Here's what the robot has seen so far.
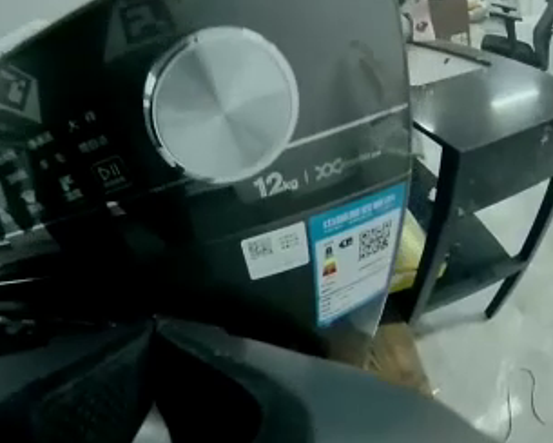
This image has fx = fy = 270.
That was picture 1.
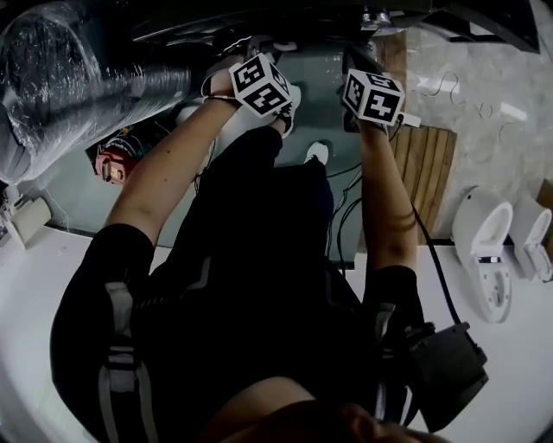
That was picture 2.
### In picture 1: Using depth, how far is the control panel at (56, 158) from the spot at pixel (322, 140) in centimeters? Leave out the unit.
13

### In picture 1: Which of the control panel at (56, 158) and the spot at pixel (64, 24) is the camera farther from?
control panel at (56, 158)

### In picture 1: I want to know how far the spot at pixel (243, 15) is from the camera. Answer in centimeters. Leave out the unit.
10

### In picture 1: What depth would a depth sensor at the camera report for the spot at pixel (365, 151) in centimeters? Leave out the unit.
15

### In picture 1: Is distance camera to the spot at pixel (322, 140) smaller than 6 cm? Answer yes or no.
no

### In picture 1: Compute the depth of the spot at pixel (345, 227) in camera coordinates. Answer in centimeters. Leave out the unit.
18

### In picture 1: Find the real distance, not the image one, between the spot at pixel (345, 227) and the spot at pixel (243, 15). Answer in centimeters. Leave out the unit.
13

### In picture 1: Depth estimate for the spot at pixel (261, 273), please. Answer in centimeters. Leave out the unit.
18

